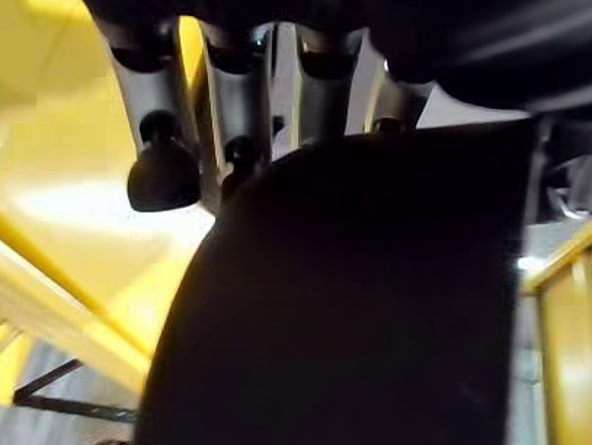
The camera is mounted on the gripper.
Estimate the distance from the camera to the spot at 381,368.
62 mm
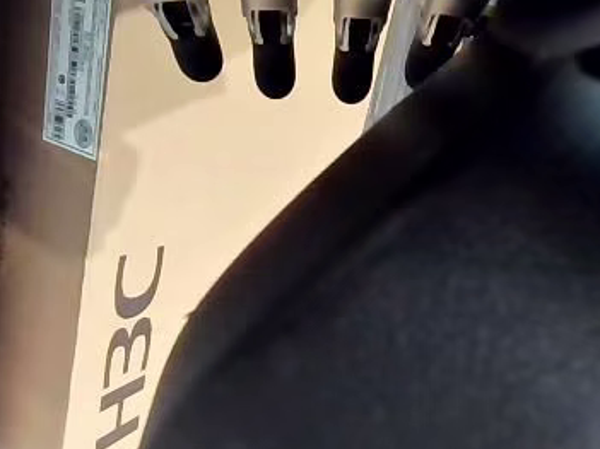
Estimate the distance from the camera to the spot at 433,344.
74 mm
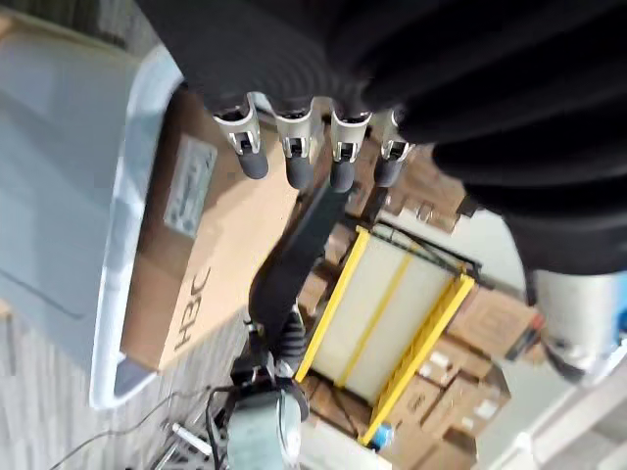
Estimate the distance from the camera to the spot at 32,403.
878 mm
